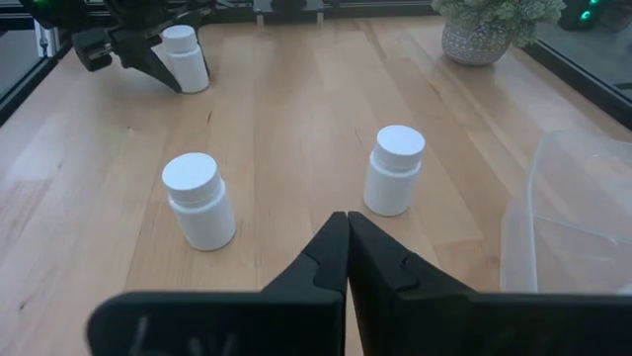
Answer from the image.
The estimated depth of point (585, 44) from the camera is 263 cm.
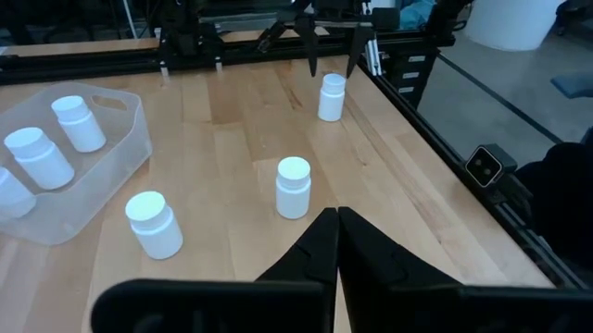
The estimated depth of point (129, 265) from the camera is 31 cm.
